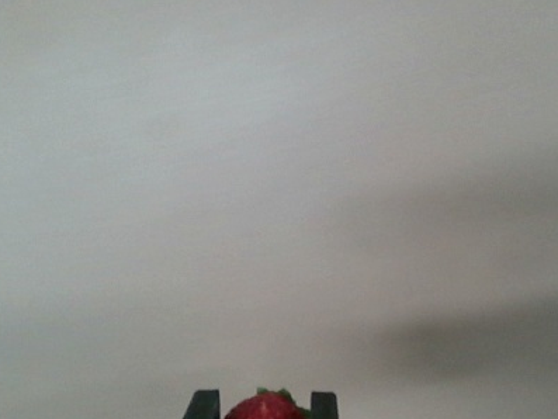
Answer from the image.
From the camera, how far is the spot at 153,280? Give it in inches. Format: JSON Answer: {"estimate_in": 11}
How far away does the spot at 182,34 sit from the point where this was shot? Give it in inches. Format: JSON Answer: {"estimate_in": 10}
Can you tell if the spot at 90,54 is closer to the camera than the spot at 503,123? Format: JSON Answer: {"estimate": false}
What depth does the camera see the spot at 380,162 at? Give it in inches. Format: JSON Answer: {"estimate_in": 9}
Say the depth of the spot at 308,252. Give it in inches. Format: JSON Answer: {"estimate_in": 10}
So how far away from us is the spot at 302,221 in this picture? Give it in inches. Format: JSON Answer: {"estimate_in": 10}
